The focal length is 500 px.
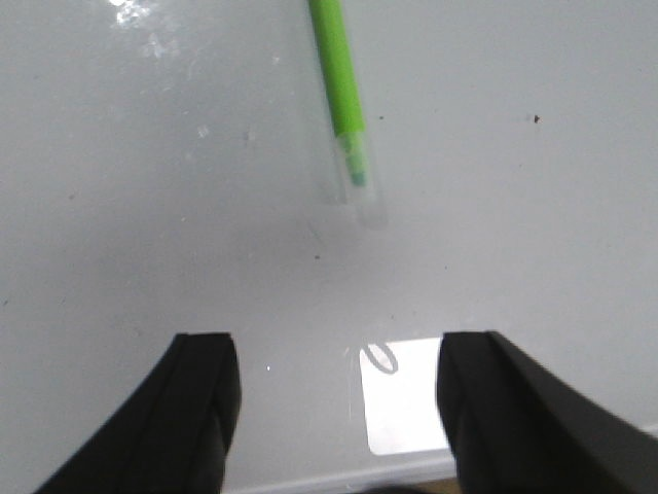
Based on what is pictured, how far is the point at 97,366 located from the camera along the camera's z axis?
0.26 metres

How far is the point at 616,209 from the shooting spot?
26.9cm

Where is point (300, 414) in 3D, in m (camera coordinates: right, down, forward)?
(-0.013, 0.091, 0.259)

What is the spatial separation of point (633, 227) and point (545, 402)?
0.23m

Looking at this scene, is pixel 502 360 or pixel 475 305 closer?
pixel 502 360

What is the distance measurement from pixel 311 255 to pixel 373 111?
0.08 meters

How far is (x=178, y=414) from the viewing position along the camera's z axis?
0.282ft

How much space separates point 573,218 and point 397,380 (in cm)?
12.5

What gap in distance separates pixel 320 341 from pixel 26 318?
0.490 ft

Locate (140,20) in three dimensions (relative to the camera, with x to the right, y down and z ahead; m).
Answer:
(-0.098, -0.114, 0.270)

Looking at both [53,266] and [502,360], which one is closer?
[502,360]

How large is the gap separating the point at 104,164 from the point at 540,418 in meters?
0.24

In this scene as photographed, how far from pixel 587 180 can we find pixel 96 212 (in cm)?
25.7

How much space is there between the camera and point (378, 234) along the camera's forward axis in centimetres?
26.6

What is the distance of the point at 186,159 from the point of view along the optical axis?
0.871 feet

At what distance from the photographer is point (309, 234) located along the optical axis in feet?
0.87

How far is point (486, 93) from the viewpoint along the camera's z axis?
27.2cm

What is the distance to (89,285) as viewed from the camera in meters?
0.26

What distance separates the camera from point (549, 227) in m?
0.27

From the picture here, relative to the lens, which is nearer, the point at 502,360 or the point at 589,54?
the point at 502,360

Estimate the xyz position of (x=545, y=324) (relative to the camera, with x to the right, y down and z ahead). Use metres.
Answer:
(0.114, 0.046, 0.265)
